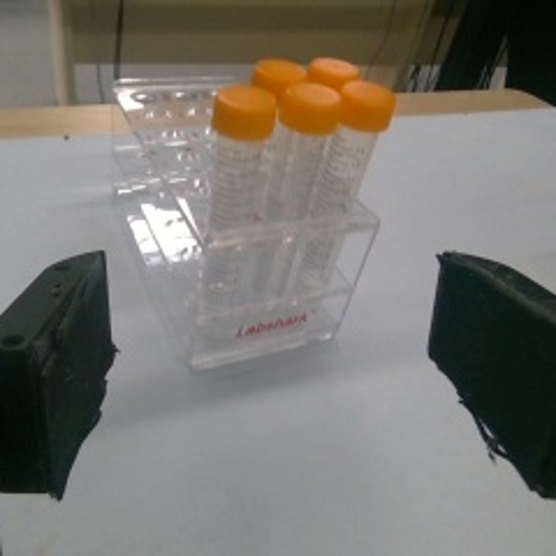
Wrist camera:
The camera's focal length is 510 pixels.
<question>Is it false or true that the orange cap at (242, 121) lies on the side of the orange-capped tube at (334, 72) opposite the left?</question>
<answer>false</answer>
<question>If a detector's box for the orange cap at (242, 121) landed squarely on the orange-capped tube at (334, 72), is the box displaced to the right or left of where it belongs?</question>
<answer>right</answer>
